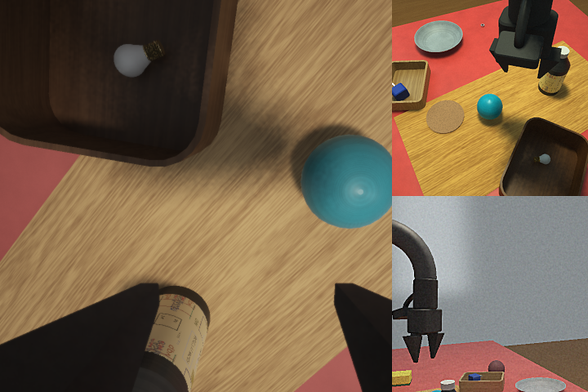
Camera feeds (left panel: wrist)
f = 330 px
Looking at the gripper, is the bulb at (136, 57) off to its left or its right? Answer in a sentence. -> Relative to the gripper, the bulb at (136, 57) is on the left.
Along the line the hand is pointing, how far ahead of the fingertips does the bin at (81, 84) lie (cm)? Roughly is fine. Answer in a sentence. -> The along-axis distance from the fingertips to the bin at (81, 84) works out to 17 centimeters.
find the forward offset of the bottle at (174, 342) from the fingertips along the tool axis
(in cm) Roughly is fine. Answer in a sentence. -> Counting only the direction the gripper points, the bottle at (174, 342) is ahead of the jaw tips by 10 centimeters.
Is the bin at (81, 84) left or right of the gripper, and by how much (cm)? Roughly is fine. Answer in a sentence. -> The lateral shift required before the jaws line up with the bin at (81, 84) is 13 centimeters left.
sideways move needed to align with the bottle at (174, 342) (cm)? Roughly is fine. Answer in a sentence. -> Seen from the wrist camera, the bottle at (174, 342) is offset from the fingertips by 5 centimeters left.
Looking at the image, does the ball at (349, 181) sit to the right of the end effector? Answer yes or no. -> Yes
